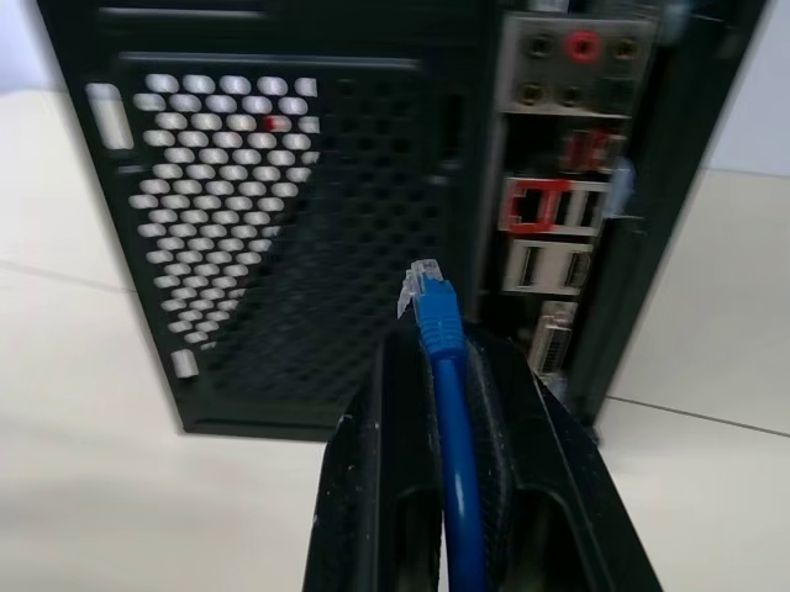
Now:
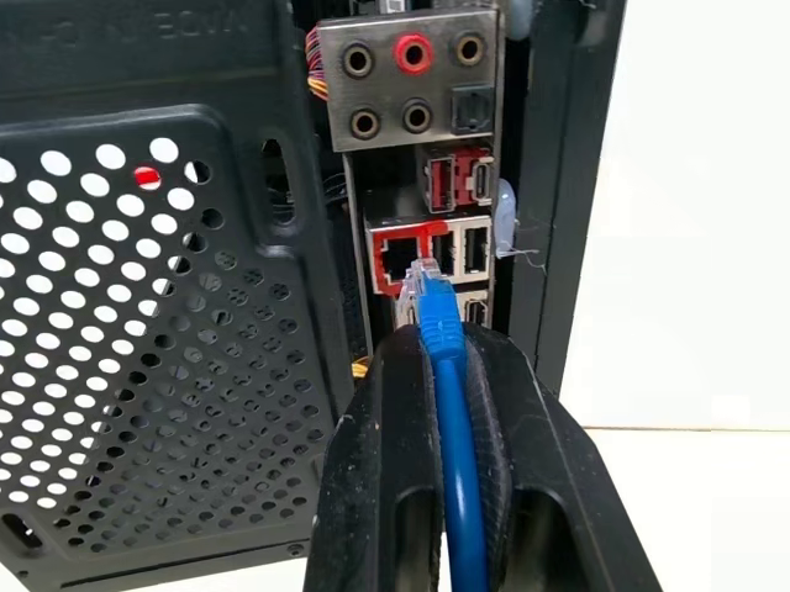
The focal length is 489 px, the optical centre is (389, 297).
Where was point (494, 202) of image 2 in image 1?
[614, 173]
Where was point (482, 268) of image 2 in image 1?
[590, 225]
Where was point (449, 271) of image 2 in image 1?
[562, 223]
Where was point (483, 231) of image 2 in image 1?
[596, 195]
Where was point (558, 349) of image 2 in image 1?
[633, 315]
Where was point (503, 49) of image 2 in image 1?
[647, 51]
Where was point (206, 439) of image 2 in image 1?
[331, 327]
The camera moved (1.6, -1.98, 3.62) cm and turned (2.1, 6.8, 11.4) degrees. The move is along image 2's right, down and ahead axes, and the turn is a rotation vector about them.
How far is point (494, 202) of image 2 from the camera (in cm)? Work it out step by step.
Same point in image 1: (614, 173)
Lens distortion: small
Corrected for the turn = (614, 173) rotated by (-2.1, -6.8, -11.4) degrees = (520, 162)
Parallax in y = 162 - 202 = -40 px
Pixels from centre = 162 - 297 = -135 px
Depth = (focal length * move down - pixels from centre * move ahead) / parallax = (489 * (-1.98) - (-135) * 3.62) / (-40) = (-968.22 - (-488.7)) / (-40) = -479.52 / (-40) = 12.0 cm
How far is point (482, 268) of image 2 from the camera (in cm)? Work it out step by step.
Same point in image 1: (590, 225)
Lens distortion: small
Corrected for the turn = (590, 225) rotated by (-2.1, -6.8, -11.4) degrees = (509, 215)
Parallax in y = 215 - 268 = -53 px
Pixels from centre = 215 - 297 = -82 px
Depth = (focal length * move down - pixels from centre * move ahead) / parallax = (489 * (-1.98) - (-82) * 3.62) / (-53) = (-968.22 - (-296.84)) / (-53) = -671.38 / (-53) = 12.7 cm
